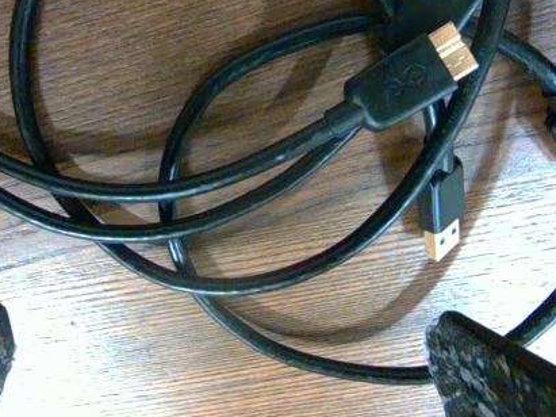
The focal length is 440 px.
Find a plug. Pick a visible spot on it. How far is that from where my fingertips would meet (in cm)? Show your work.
Where the fingertips would meet: at (226, 331), depth ≈ 9.5 cm
Plug: at (402, 84), depth ≈ 10.0 cm
Forward = object depth - fingertip depth = 10.0 - 9.5 = 0.5 cm
Right of the fingertips ≈ 4.0 cm
Down from the fingertips ≈ -5.5 cm
Straight-line distance = sqrt(forward^2 + right^2 + down^2) = sqrt(0.5^2 + 4.0^2 + (-5.5)^2) = 6.8 cm
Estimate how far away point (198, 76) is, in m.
0.130
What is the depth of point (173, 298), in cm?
15.4
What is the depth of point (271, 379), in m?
0.164
